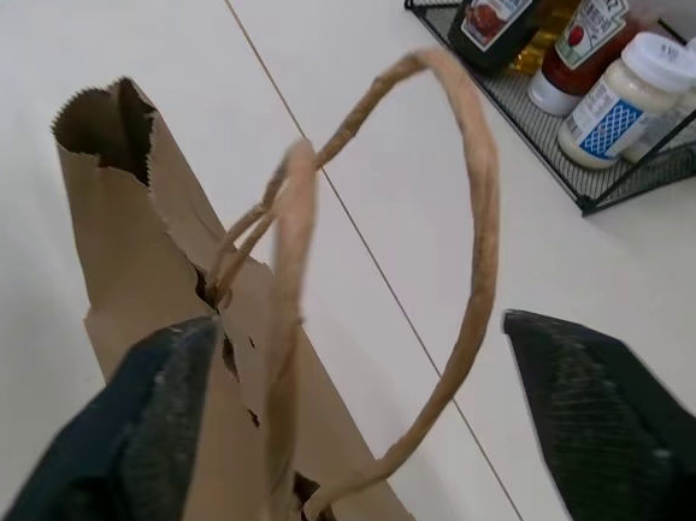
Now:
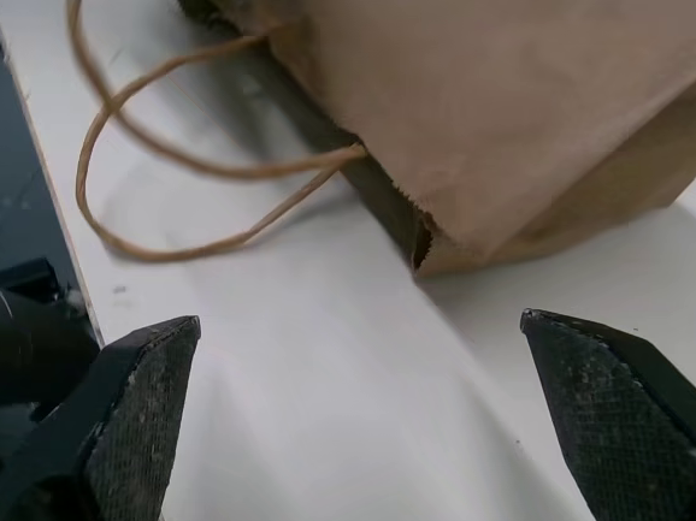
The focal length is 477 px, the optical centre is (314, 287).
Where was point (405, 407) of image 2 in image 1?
out of view
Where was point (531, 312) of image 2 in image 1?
on the gripper
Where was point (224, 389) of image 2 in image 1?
out of view
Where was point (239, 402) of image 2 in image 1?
out of view
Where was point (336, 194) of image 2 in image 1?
out of view
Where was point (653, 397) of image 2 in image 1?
on the gripper
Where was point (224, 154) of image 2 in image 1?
out of view
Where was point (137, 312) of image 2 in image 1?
out of view
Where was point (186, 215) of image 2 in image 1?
out of view
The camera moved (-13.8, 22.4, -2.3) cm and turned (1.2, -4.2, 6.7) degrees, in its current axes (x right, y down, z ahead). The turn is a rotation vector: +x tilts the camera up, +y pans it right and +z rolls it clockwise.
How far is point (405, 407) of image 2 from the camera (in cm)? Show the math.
Match in image 1: out of view, so can't triangulate
Estimated depth ≈ 14.2 cm
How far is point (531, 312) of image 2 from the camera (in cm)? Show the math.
Match in image 1: it moves with the camera, so can't triangulate
Estimated depth ≈ 10.2 cm
